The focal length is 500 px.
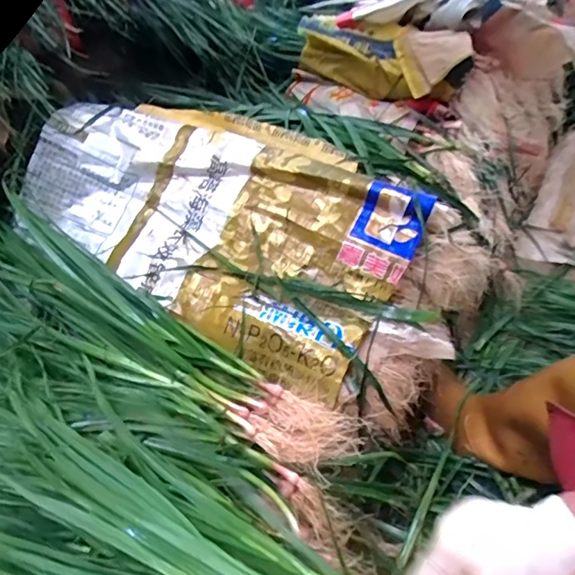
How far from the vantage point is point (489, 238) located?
843 millimetres

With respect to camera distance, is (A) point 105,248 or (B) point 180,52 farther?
(B) point 180,52

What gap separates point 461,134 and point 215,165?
466 millimetres

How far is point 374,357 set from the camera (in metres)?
0.657

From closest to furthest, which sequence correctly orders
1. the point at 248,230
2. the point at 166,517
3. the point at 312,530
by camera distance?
the point at 166,517 → the point at 312,530 → the point at 248,230

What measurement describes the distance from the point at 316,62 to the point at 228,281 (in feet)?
1.862

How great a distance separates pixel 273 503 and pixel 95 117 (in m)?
0.636

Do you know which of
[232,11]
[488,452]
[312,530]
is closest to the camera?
[312,530]

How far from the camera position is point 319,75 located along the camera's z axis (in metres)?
1.035

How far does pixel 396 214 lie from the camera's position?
2.372 feet

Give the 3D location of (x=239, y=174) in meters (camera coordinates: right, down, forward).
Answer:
(-0.074, -0.176, 0.780)

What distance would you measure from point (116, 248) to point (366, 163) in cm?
41.9

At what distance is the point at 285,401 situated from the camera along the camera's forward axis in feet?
2.072

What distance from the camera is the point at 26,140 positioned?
74.1cm

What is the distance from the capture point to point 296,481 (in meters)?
0.574

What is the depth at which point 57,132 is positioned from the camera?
0.772 m

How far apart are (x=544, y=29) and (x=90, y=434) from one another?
0.979 metres

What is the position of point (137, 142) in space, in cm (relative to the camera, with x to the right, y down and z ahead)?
(-23.7, -23.1, 79.2)

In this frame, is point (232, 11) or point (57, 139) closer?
point (57, 139)

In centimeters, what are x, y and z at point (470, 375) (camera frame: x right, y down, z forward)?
(32.5, 15.6, 88.6)

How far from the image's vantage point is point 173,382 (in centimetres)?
63.1

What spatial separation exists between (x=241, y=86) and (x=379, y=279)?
1.857 ft
